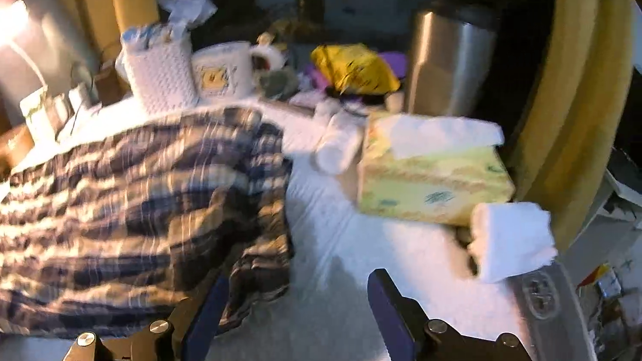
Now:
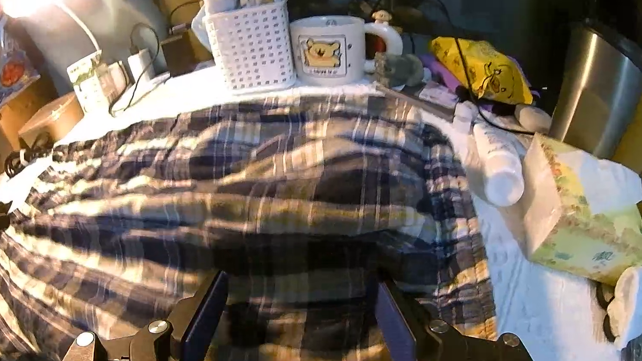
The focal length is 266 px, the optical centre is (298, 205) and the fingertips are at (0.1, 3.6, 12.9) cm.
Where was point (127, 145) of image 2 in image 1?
[70, 162]
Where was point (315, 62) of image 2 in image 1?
[209, 85]
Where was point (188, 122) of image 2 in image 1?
[111, 142]
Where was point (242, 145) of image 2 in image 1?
[142, 150]
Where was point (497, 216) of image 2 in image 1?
[332, 183]
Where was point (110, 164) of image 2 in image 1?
[62, 179]
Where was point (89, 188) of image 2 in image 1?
[48, 200]
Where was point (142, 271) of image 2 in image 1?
[78, 245]
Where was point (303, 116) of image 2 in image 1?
[178, 127]
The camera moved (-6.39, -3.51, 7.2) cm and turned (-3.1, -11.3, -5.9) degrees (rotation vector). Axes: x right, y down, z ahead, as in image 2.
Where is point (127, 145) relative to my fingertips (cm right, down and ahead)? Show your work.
Match in image 1: (70, 162)
Lens distortion: too large to triangulate
Estimated depth ≈ 22.1 cm
Right of the camera ≈ -17.2 cm
Down from the camera ≈ -6.0 cm
Offset = (right, down, depth) − fingertips = (-17.2, -6.0, 22.1) − (0.1, 3.6, 12.9) = (-17.3, -9.6, 9.2) cm
Between the fingers? no
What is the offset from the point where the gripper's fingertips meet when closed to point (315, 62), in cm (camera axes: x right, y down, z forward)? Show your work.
Match in image 1: (209, 85)
Lens distortion: too large to triangulate
Estimated depth ≈ 28.9 cm
Right of the camera ≈ 2.0 cm
Down from the camera ≈ -17.5 cm
Offset = (right, down, depth) − fingertips = (2.0, -17.5, 28.9) − (0.1, 3.6, 12.9) = (1.9, -21.1, 16.0) cm
Between the fingers? no
